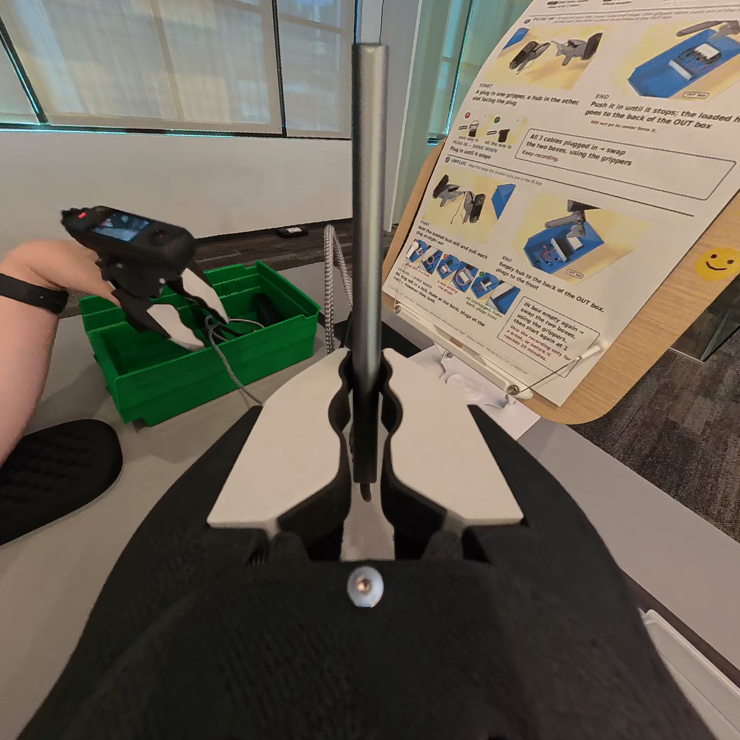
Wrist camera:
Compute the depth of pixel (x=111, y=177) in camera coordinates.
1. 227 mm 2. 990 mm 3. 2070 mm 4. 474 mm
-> 3. 2070 mm
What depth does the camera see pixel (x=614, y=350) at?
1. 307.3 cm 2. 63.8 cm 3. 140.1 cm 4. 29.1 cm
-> 4. 29.1 cm
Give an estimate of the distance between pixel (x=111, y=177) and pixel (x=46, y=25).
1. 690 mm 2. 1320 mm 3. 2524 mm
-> 1. 690 mm
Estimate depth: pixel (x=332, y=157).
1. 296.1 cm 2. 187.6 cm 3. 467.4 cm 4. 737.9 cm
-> 1. 296.1 cm
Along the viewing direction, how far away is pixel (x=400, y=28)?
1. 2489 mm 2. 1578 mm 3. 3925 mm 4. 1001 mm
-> 1. 2489 mm
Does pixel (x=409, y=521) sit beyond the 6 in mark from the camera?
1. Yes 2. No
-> 2. No
